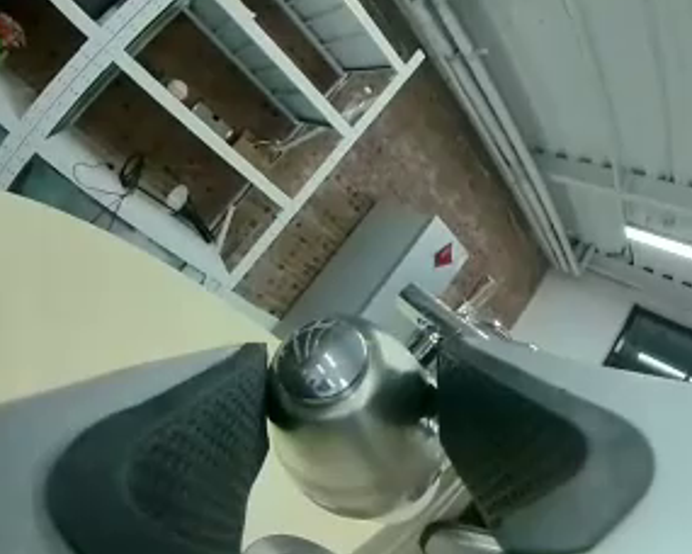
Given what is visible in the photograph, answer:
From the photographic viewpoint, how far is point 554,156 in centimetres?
283.9

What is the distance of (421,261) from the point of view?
83.70 inches

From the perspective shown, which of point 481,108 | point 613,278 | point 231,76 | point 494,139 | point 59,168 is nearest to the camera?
point 59,168

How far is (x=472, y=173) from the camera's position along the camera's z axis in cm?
289.6

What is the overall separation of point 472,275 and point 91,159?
3181 millimetres

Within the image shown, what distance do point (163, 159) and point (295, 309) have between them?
124.8cm

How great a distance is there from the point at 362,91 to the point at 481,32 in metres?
1.311

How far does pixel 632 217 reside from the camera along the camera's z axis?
2.825 m

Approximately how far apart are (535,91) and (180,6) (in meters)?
2.433

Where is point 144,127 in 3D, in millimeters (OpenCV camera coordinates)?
(-995, -679, 1544)

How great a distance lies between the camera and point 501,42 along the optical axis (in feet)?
6.716

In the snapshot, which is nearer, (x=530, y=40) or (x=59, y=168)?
(x=59, y=168)

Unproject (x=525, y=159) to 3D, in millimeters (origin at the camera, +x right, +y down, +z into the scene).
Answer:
(1397, -846, 2552)

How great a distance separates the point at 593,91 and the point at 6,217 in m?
2.780

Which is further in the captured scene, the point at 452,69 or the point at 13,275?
the point at 452,69

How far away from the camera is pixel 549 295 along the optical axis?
424.9 cm

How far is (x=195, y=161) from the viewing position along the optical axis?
5.744 ft

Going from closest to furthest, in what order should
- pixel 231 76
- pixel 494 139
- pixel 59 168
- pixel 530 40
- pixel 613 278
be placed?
pixel 59 168, pixel 231 76, pixel 530 40, pixel 494 139, pixel 613 278

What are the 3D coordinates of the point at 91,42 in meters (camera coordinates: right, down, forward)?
(-0.819, -0.680, 0.847)

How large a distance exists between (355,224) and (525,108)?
1690mm

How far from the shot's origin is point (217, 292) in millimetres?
1492

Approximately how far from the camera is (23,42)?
96.2 centimetres

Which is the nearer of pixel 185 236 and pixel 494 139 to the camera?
pixel 185 236
